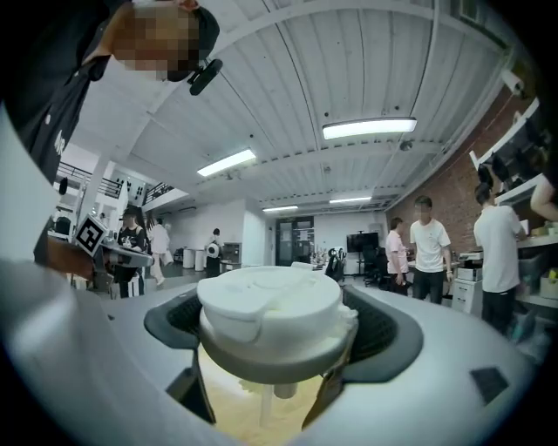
[request] which one closer to camera, the spot at pixel x=355, y=138 or the spot at pixel x=199, y=240?
[reply] The spot at pixel x=355, y=138
[request] What's the camera's distance to the spot at pixel x=353, y=157 (cm)? Roughly is fine. Say it as you would aloud.
[reply] Two hundred fourteen centimetres
[request] Is the spot at pixel x=325, y=191 at a shallower depth than the spot at pixel x=304, y=163? True or false?
[reply] False
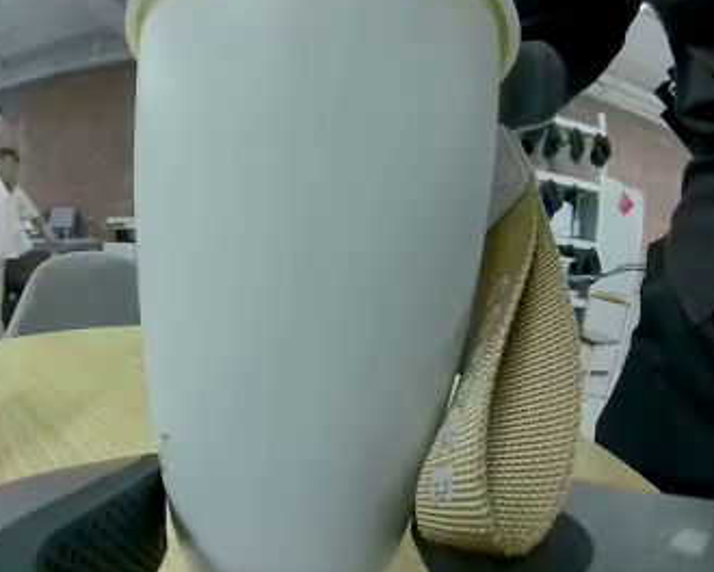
[request] What's the camera's distance to the spot at pixel x=120, y=126 (cm)? Roughly is fine. Say it as you would aloud.
[reply] Two hundred forty-five centimetres
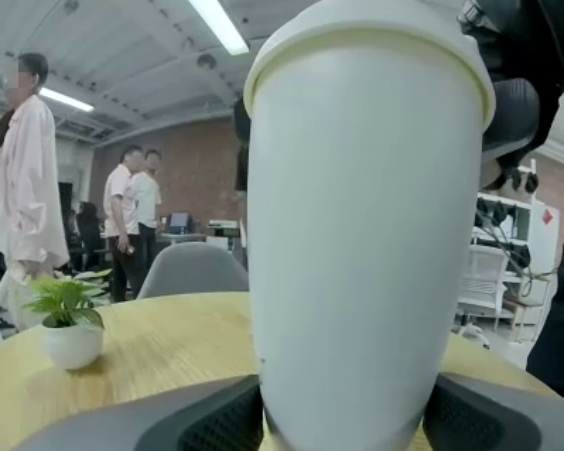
[request] What's the camera's distance to the spot at pixel x=181, y=161 (cm)? Roughly is fine. Say it as you would aloud.
[reply] Three hundred sixty-four centimetres
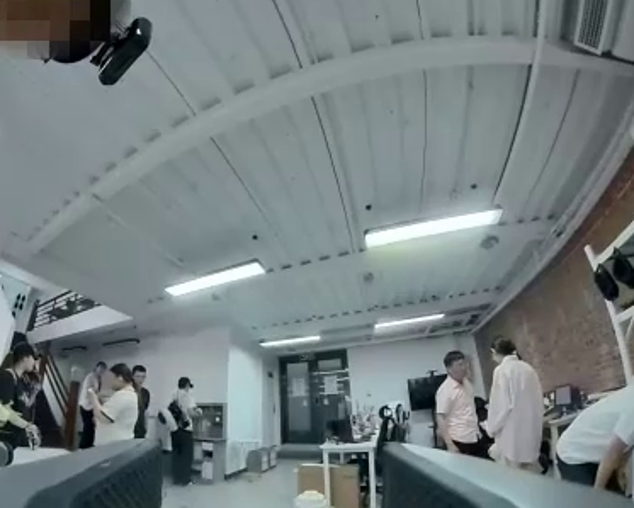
[request] What's the camera's distance to the spot at pixel x=296, y=287 (cm)? Roughly is fine. Say it as you would aloud.
[reply] Three hundred ninety-one centimetres
